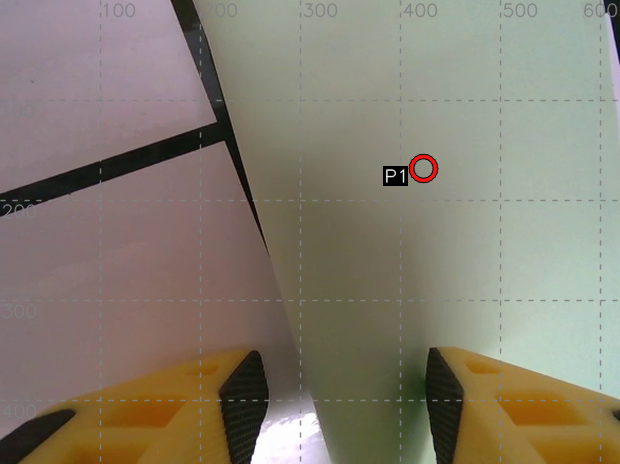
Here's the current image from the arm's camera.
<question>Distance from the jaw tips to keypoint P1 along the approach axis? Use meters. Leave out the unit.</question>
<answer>0.022</answer>
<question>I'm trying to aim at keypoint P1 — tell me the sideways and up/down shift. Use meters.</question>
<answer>0.019 right, 0.038 up</answer>
